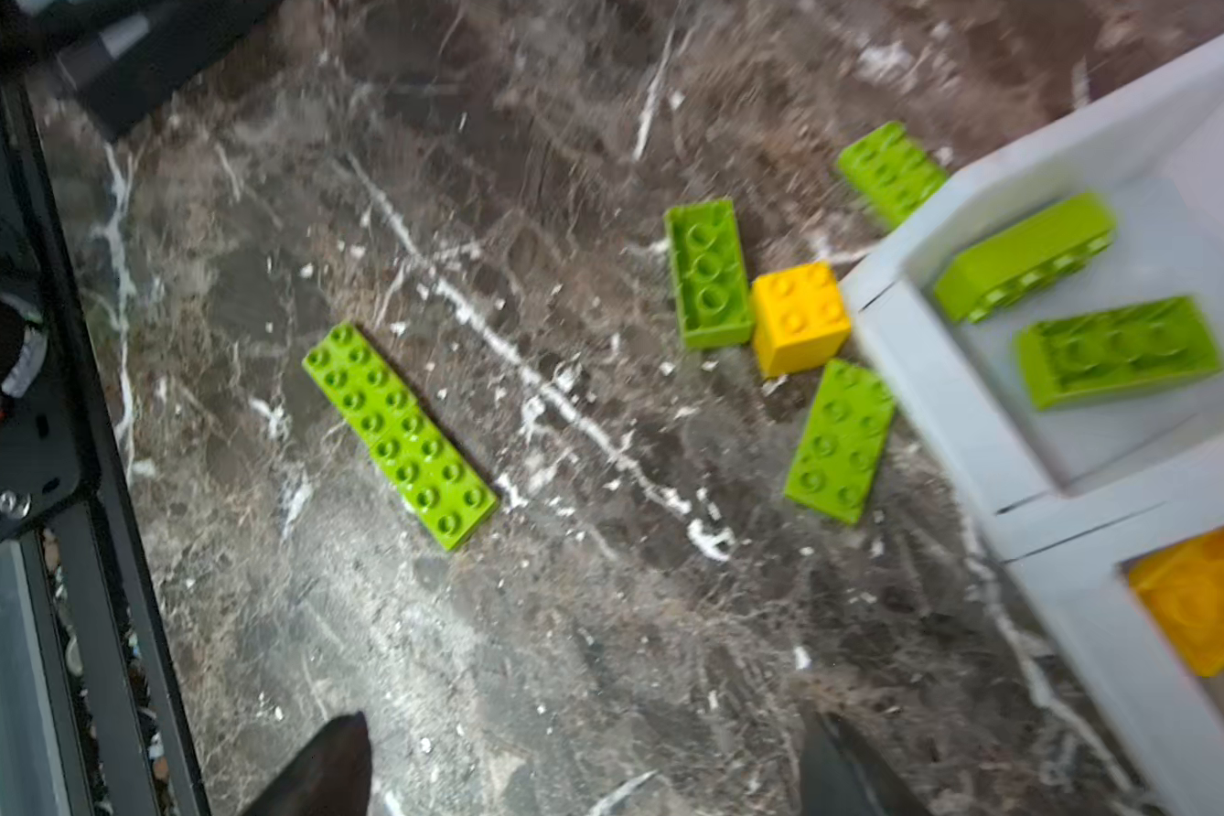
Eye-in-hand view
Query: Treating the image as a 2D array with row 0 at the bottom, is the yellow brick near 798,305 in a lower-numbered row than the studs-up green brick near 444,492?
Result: No
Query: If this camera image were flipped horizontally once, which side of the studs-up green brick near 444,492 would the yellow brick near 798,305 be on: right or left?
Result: Left
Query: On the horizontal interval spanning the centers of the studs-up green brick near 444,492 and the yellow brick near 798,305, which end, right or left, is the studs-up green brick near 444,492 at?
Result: Left
